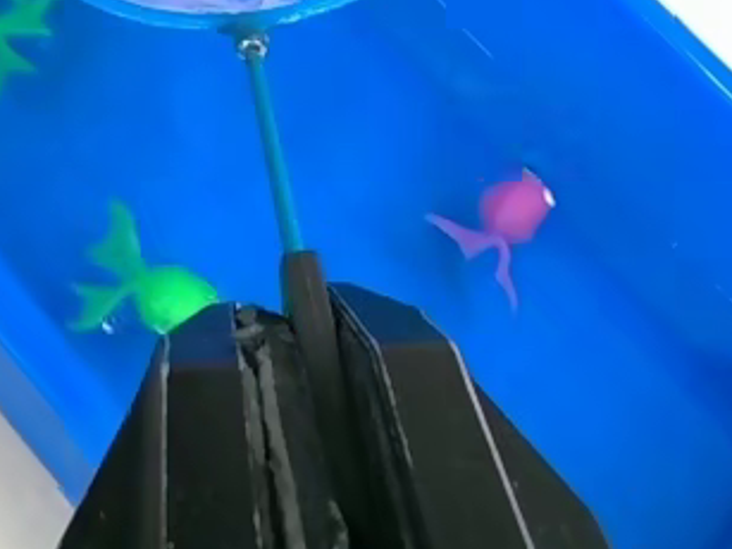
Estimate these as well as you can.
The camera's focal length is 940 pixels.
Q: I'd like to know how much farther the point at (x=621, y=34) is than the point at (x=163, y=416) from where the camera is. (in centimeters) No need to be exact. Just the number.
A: 19
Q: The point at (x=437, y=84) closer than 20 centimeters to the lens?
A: No.
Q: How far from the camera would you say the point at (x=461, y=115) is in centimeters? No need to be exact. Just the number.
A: 29
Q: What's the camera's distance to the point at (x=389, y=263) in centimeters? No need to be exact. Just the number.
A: 26
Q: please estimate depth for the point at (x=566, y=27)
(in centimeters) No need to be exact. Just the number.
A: 27
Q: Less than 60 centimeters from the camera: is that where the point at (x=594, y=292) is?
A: Yes.
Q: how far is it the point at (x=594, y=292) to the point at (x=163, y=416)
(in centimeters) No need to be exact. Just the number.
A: 23
